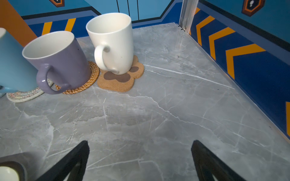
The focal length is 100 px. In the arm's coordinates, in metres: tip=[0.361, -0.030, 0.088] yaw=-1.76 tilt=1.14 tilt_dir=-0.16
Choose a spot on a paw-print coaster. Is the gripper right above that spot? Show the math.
Paw-print coaster: at (121, 81)
Where the gripper would land: (143, 156)
Gap right in the picture ≈ -0.049 m
Gap up in the picture ≈ 0.139 m
Picture right, in the arm's axes = (cos(yaw), sin(yaw)) = (cos(-1.76), sin(-1.76)) = (-0.188, -0.982)
Picture up, in the arm's axes = (-sin(yaw), cos(yaw)) = (0.982, -0.188)
Move = gap right × picture right + gap up × picture up = -0.049 × (-0.188, -0.982) + 0.139 × (0.982, -0.188) = (0.146, 0.022) m
New position = tip + move = (0.361, -0.030) + (0.146, 0.022) = (0.507, -0.008) m
Length of the move = √(0.146² + 0.022²) = 0.148 m
Lined up (within 0.02 m)? 0.148 ≥ 0.02, so no
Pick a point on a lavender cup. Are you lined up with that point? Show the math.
Lavender cup: at (60, 60)
Where the gripper would land: (143, 156)
Gap right in the picture ≈ -0.138 m
Gap up in the picture ≈ 0.126 m
Picture right, in the arm's axes = (cos(yaw), sin(yaw)) = (cos(-1.76), sin(-1.76)) = (-0.188, -0.982)
Picture up, in the arm's axes = (-sin(yaw), cos(yaw)) = (0.982, -0.188)
Move = gap right × picture right + gap up × picture up = -0.138 × (-0.188, -0.982) + 0.126 × (0.982, -0.188) = (0.150, 0.112) m
New position = tip + move = (0.361, -0.030) + (0.150, 0.112) = (0.511, 0.082) m
Length of the move = √(0.150² + 0.112²) = 0.187 m
Lined up (within 0.02 m)? 0.187 ≥ 0.02, so no
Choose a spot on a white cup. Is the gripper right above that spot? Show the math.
White cup: at (112, 41)
Where the gripper would land: (143, 156)
Gap right in the picture ≈ -0.044 m
Gap up in the picture ≈ 0.143 m
Picture right, in the arm's axes = (cos(yaw), sin(yaw)) = (cos(-1.76), sin(-1.76)) = (-0.188, -0.982)
Picture up, in the arm's axes = (-sin(yaw), cos(yaw)) = (0.982, -0.188)
Move = gap right × picture right + gap up × picture up = -0.044 × (-0.188, -0.982) + 0.143 × (0.982, -0.188) = (0.149, 0.016) m
New position = tip + move = (0.361, -0.030) + (0.149, 0.016) = (0.510, -0.014) m
Length of the move = √(0.149² + 0.016²) = 0.150 m
Lined up (within 0.02 m)? 0.150 ≥ 0.02, so no
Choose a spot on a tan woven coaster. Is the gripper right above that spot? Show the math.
Tan woven coaster: at (92, 74)
Where the gripper would land: (143, 156)
Gap right in the picture ≈ -0.127 m
Gap up in the picture ≈ 0.166 m
Picture right, in the arm's axes = (cos(yaw), sin(yaw)) = (cos(-1.76), sin(-1.76)) = (-0.188, -0.982)
Picture up, in the arm's axes = (-sin(yaw), cos(yaw)) = (0.982, -0.188)
Move = gap right × picture right + gap up × picture up = -0.127 × (-0.188, -0.982) + 0.166 × (0.982, -0.188) = (0.187, 0.094) m
New position = tip + move = (0.361, -0.030) + (0.187, 0.094) = (0.548, 0.064) m
Length of the move = √(0.187² + 0.094²) = 0.209 m
Lined up (within 0.02 m)? 0.209 ≥ 0.02, so no
